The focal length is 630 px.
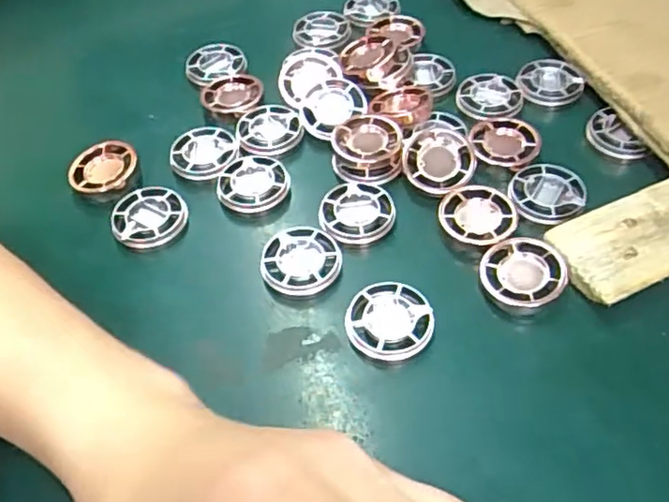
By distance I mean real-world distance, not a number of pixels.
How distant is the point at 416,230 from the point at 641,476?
0.494 feet

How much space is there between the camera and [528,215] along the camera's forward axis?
0.328 meters

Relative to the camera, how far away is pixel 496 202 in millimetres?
330

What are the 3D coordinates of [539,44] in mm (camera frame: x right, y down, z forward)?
(137, -139, 426)

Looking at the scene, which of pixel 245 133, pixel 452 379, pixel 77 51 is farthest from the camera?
pixel 77 51

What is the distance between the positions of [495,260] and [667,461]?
111mm

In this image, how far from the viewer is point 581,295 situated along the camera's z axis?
29.8 cm

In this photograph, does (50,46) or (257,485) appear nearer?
(257,485)

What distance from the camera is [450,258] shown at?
318mm

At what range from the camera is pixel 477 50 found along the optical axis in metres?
0.443

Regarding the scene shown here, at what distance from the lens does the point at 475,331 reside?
0.294 metres

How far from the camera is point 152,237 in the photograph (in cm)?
33.0

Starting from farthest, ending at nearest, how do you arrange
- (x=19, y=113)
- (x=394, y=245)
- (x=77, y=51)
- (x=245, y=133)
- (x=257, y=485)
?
(x=77, y=51), (x=19, y=113), (x=245, y=133), (x=394, y=245), (x=257, y=485)

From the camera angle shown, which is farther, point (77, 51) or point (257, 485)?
point (77, 51)

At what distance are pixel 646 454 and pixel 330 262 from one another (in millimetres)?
162

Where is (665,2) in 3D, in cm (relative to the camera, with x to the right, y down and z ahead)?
(21.6, -16.2, 41.5)

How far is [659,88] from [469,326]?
0.188 metres

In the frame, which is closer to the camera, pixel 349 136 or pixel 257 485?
pixel 257 485

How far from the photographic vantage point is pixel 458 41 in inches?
17.82

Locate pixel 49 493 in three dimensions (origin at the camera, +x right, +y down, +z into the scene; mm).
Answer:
(-111, 94, 247)

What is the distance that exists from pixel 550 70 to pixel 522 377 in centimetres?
20.8

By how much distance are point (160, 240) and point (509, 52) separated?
266 millimetres

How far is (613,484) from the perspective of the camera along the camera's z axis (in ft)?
0.848
